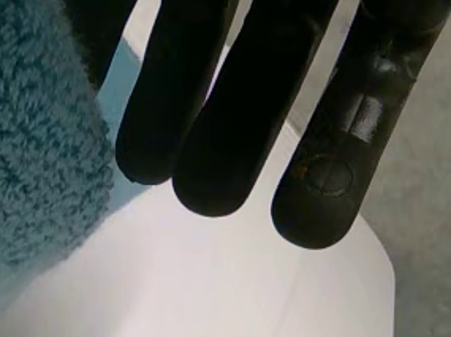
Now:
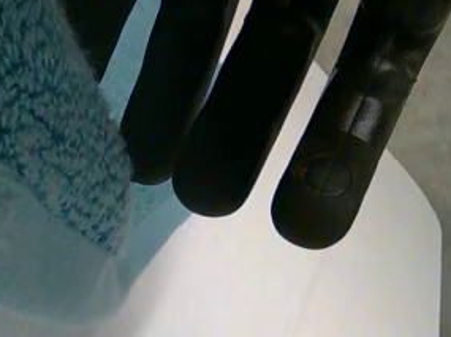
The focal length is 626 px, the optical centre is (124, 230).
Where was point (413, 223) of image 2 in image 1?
[369, 267]
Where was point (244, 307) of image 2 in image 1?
out of view
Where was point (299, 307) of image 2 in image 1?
out of view
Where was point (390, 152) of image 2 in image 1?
hidden
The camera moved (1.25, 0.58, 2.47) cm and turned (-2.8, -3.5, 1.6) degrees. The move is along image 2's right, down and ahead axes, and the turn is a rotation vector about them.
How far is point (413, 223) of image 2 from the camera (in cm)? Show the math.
Match in image 1: (369, 267)
Lens distortion: small
With the camera's turn undone = (369, 267) rotated by (2.8, 3.5, -1.6) degrees = (414, 229)
Parallax in y = 229 - 223 = 6 px, too small to triangulate
Estimated depth ~ 56.8 cm
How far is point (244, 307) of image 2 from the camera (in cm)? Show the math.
Match in image 1: out of view, so can't triangulate
Estimated depth ~ 31.1 cm
